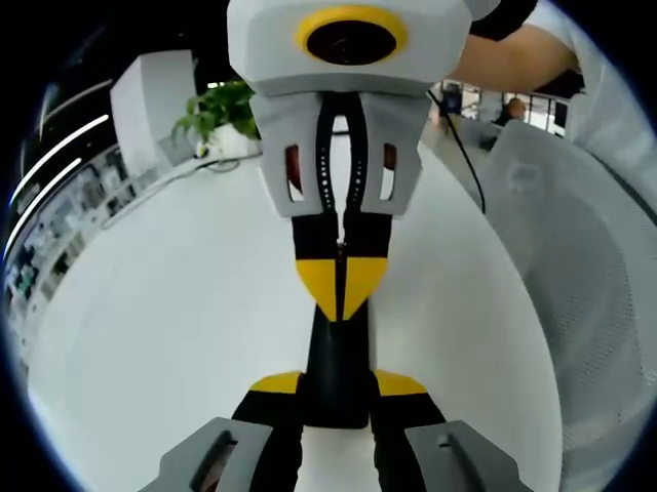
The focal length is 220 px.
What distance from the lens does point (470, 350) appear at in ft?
0.420

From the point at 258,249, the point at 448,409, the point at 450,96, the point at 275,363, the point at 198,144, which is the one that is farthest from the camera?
the point at 450,96

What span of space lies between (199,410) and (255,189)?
1.196 ft

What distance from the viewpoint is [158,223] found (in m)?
0.334

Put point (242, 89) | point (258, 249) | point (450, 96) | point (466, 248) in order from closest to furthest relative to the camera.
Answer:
1. point (466, 248)
2. point (258, 249)
3. point (242, 89)
4. point (450, 96)

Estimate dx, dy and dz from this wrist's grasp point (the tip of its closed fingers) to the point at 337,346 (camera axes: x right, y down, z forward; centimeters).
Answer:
(0.1, 0.3, 0.9)

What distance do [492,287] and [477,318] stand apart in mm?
42

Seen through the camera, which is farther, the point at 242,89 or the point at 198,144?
the point at 198,144

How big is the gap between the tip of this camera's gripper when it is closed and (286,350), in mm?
41

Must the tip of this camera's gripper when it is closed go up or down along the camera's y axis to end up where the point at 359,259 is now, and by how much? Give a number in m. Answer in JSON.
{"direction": "up", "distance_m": 0.052}

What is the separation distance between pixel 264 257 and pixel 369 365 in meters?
0.151

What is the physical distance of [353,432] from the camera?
3.92 inches

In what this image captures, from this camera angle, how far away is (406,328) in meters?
0.149

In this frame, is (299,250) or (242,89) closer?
(299,250)

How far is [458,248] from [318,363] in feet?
0.586

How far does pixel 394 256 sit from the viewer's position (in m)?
0.205

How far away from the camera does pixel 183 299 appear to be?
0.598 ft

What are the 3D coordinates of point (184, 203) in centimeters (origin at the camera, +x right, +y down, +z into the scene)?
(-35.0, -13.6, 38.7)

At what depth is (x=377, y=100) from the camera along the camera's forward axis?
77 millimetres

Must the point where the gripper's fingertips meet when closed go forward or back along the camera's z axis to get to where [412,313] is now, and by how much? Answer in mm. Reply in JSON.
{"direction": "forward", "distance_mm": 34}

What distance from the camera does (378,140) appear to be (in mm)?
87

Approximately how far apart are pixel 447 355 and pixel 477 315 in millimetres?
47

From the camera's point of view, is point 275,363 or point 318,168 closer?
point 318,168

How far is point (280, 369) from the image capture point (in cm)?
13.2

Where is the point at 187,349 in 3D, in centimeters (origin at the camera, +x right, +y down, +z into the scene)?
(-12.9, 7.3, 14.2)

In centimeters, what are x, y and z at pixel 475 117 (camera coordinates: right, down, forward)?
(237.6, -255.4, 259.6)

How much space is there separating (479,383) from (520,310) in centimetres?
8.5
